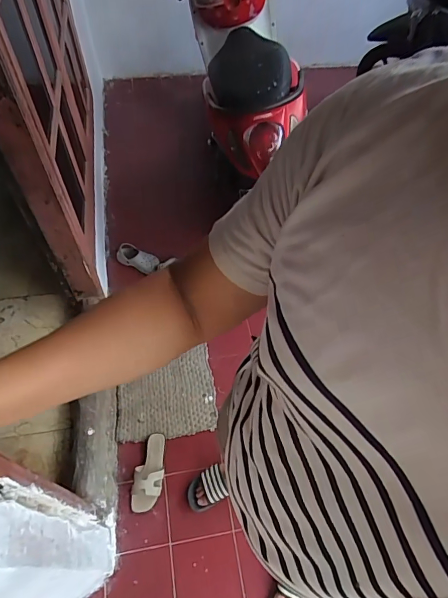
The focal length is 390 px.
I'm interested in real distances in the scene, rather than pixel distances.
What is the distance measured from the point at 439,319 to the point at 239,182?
184.4 centimetres

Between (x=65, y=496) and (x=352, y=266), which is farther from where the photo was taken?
(x=65, y=496)

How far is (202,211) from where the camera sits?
1.994m

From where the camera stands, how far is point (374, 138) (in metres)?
0.237

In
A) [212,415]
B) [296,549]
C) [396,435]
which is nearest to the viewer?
[396,435]

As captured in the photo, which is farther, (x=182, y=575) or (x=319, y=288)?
(x=182, y=575)

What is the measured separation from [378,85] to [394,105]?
23 mm

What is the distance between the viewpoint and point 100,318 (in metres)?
0.364

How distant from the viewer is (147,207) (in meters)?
1.922

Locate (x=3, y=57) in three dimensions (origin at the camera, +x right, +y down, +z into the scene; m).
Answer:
(-0.526, -0.576, 0.940)

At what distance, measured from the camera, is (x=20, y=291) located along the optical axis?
1.979 metres

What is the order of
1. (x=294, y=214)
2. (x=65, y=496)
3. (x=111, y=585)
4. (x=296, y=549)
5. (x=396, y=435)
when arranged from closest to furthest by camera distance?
(x=396, y=435)
(x=294, y=214)
(x=296, y=549)
(x=65, y=496)
(x=111, y=585)

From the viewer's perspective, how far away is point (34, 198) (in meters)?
1.169

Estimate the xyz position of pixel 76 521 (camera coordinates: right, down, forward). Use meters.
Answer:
(-0.383, 0.577, 1.021)

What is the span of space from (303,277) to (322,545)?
0.222 m

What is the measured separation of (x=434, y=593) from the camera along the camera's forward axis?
0.760 ft

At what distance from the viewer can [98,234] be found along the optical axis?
6.325 ft

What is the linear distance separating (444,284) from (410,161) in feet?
0.243

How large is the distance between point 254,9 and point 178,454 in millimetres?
2077

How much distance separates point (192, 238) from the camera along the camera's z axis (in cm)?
205.0

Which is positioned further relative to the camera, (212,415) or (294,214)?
(212,415)

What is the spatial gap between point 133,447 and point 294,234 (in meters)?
1.291

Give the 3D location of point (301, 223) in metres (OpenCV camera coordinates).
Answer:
(0.054, -0.052, 0.273)
